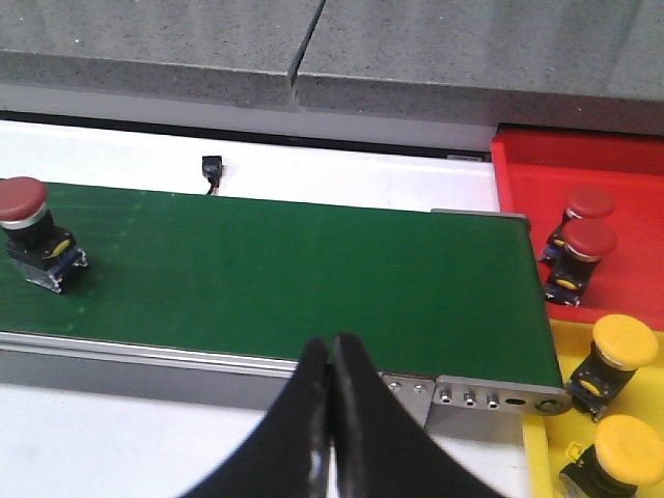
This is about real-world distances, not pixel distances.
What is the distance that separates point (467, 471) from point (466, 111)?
1.658ft

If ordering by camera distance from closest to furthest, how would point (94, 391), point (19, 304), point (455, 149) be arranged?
point (19, 304)
point (94, 391)
point (455, 149)

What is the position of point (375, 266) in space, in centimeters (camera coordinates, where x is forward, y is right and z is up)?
(37.5, 3.4, -2.1)

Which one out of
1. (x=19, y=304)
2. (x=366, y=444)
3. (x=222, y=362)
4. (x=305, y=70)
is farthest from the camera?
(x=305, y=70)

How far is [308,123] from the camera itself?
0.581 meters

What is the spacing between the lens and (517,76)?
521mm

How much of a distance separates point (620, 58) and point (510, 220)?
0.280m

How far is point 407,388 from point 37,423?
26.2 centimetres

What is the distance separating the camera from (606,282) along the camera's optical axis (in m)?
0.445

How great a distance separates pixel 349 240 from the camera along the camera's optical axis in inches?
15.47

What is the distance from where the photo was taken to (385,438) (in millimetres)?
73

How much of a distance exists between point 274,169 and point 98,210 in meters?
0.203

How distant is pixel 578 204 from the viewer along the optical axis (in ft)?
1.341

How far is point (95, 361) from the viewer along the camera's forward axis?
342 mm

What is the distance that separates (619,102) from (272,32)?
0.372 meters

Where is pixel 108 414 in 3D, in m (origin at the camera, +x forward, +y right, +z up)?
(0.370, -0.158, -0.127)

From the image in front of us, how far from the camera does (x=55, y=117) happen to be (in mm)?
629

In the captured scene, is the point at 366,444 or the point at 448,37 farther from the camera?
the point at 448,37

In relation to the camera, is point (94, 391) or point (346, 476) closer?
point (346, 476)

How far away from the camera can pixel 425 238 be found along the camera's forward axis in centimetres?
39.5

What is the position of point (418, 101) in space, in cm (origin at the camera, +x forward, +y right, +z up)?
(52.7, 9.2, 14.0)

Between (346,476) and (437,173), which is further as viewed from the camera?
(437,173)
